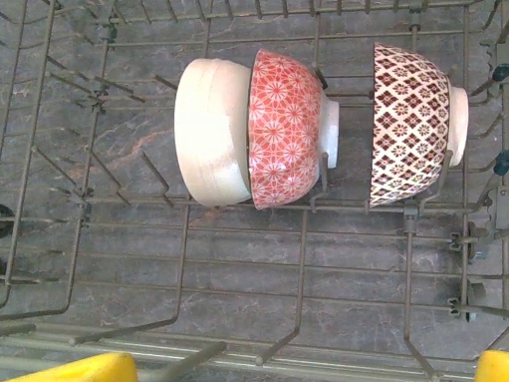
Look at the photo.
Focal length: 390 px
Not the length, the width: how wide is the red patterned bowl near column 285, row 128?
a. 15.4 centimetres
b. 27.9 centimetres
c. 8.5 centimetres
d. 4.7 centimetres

d

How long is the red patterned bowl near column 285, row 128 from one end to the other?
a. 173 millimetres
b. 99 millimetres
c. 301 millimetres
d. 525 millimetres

b

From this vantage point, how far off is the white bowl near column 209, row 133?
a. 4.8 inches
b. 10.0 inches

b

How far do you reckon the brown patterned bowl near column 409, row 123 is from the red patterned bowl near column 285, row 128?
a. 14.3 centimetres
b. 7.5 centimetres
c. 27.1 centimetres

b

